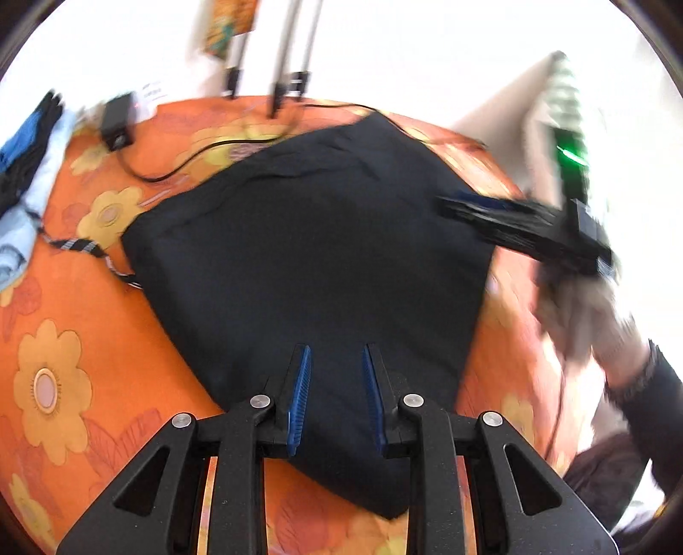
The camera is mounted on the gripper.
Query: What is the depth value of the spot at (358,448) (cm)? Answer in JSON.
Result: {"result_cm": 13}
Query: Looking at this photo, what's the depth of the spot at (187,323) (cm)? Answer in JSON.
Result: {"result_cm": 13}
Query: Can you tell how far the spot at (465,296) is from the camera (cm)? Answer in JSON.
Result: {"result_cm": 22}
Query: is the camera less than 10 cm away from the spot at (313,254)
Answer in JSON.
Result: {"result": false}
